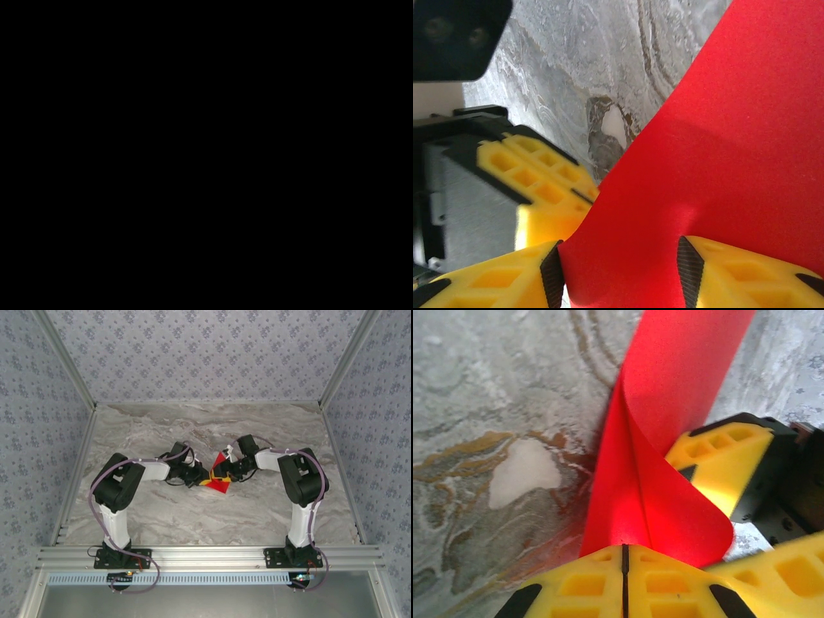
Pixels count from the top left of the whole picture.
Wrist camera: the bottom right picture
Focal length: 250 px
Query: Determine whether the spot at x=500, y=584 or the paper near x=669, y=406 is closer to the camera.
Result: the spot at x=500, y=584
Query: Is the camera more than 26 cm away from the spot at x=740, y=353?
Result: no
